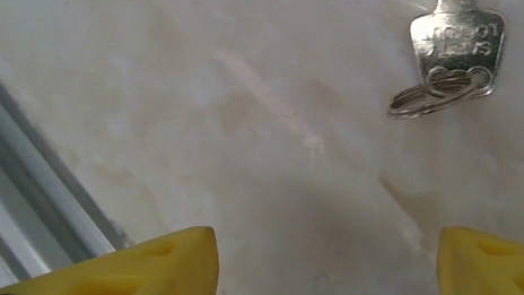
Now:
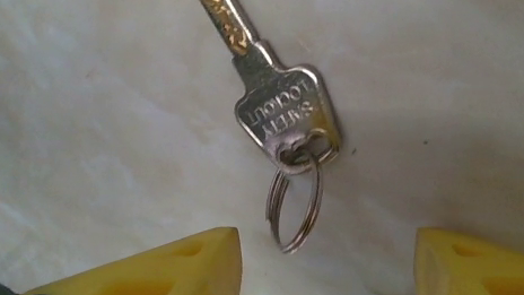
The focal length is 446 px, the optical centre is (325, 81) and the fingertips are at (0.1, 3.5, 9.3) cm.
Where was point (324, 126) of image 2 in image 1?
[491, 68]
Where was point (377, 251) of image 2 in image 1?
[419, 156]
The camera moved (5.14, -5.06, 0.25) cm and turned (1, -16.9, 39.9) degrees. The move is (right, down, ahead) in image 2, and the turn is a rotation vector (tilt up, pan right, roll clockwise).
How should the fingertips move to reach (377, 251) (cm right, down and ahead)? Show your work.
In image 1: (419, 156)
Lens distortion: small
Corrected for the turn = (419, 156) rotated by (-1, 16.9, -39.9) degrees = (594, 37)
Shift in x = 594 - 377 = 217 px
Pixels from centre = 594 - 325 = 269 px
Depth = (focal length * move right - pixels from centre * move ahead) / shift = (446 * 5.14 - 269 * 0.25) / 217 = (2292.44 - 67.25) / 217 = 2225.19 / 217 = 10.3 cm
Right of the camera = (x - centre x) * depth / focal length = (377 - 325) * 10.3 / 446 = 1.2 cm
Down from the camera = (y - centre y) * depth / focal length = (251 - 81) * 10.3 / 446 = 3.9 cm
Offset = (right, down, depth) - fingertips = (1.2, 3.9, 10.3) - (0.1, 3.5, 9.3) = (1.1, 0.4, 1.0) cm
Between the fingers? maybe
